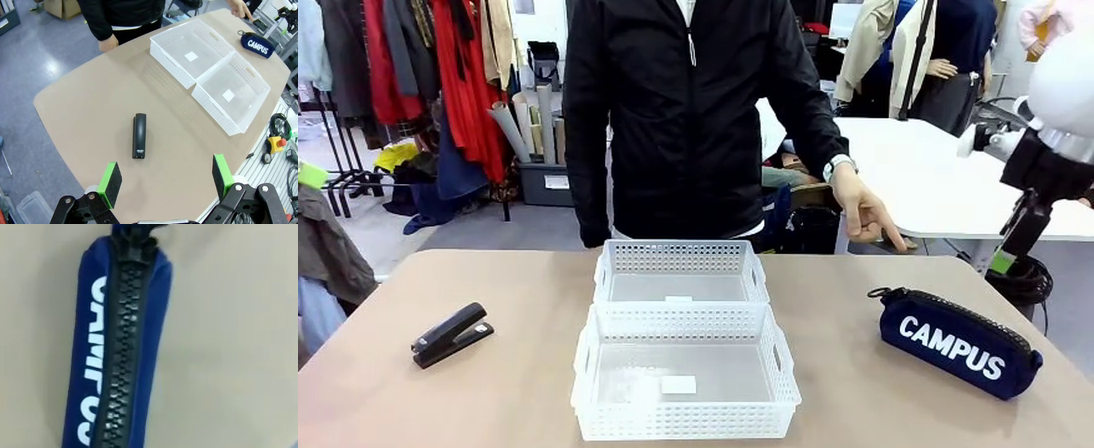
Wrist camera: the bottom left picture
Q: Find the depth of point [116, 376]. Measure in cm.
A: 25.3
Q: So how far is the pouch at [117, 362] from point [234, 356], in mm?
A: 155
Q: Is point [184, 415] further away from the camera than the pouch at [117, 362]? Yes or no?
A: yes
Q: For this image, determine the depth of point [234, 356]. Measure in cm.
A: 36.3
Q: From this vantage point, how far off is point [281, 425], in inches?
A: 15.0
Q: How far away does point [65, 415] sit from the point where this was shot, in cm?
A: 33.9
